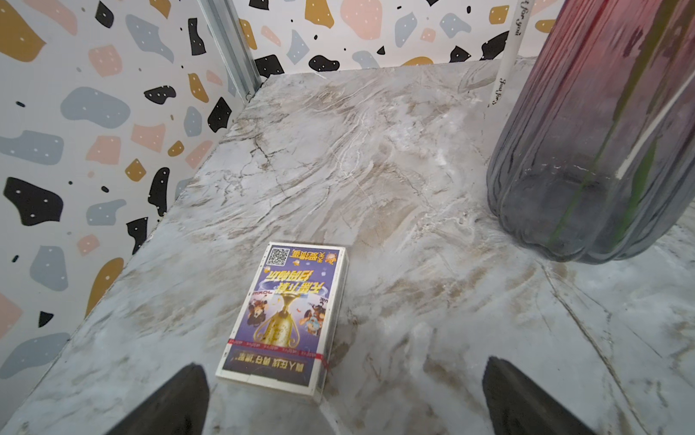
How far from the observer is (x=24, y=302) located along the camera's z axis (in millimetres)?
249

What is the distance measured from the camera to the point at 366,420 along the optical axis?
156mm

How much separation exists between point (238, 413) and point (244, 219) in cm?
14.8

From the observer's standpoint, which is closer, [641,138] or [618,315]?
[641,138]

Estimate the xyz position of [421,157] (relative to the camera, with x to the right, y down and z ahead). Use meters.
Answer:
(0.073, -0.055, 0.283)

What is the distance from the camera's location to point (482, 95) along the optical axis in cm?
33.4

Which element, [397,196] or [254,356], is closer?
[254,356]

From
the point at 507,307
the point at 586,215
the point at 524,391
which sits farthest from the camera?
the point at 507,307

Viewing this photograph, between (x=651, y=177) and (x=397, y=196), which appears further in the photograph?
(x=397, y=196)

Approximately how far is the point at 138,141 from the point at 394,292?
0.341 meters

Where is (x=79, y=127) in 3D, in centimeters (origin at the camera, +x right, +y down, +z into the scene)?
(-26.6, -8.4, 28.4)

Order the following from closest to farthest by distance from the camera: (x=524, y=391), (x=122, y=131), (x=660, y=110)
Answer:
(x=524, y=391), (x=660, y=110), (x=122, y=131)

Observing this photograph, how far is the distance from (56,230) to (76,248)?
2.4 centimetres

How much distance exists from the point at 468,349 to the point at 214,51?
0.492 meters

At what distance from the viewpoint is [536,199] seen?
0.172 metres

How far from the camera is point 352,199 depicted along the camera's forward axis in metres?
0.263

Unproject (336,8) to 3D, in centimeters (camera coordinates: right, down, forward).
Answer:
(-1.4, -25.9, 37.9)

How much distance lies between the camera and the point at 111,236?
31.5cm

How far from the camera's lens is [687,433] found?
133mm

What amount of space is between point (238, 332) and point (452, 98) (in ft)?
1.043

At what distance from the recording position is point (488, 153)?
27.2cm

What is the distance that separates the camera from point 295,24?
0.399m

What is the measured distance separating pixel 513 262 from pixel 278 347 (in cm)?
16.1
